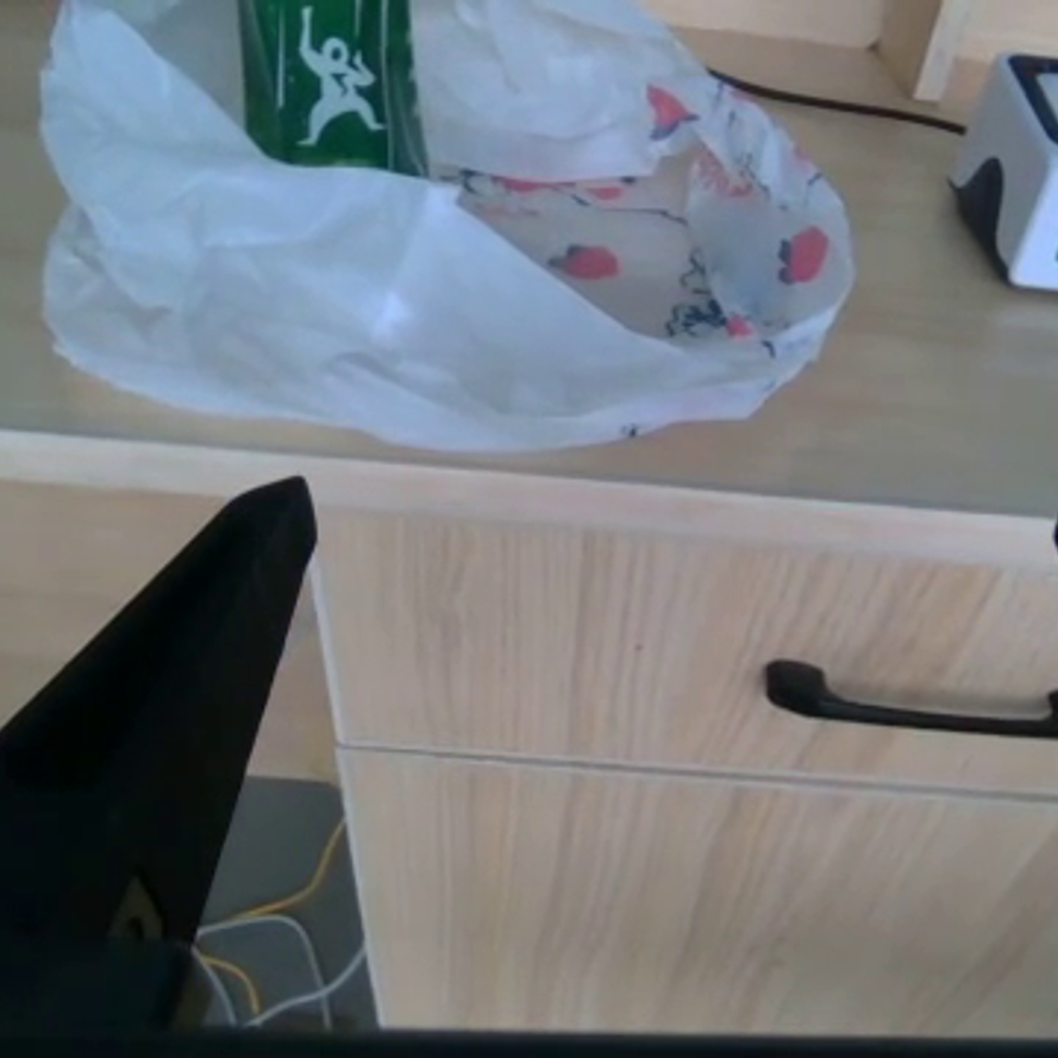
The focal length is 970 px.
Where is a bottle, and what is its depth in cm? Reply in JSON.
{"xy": [333, 113], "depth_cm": 33.4}
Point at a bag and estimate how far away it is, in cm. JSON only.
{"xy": [568, 295], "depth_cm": 21.7}
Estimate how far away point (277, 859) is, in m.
1.10
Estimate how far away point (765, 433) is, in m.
0.31
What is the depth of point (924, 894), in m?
0.45
